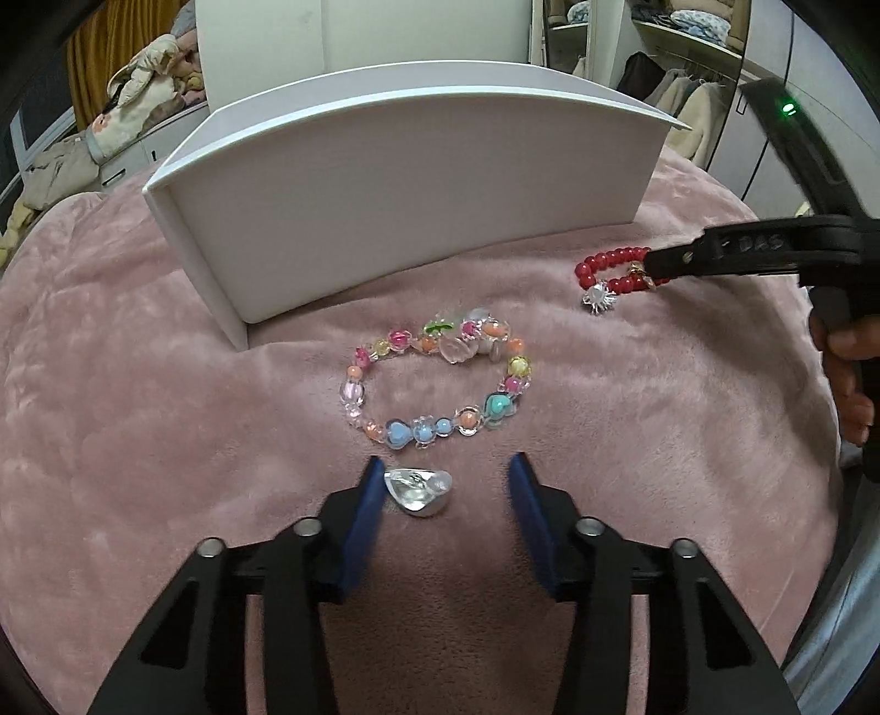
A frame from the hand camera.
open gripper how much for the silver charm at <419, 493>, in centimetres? about 2.1cm
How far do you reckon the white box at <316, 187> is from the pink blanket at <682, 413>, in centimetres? about 18.3cm
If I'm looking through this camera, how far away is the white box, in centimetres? about 11.0cm
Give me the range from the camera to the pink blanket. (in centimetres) about 12.4cm
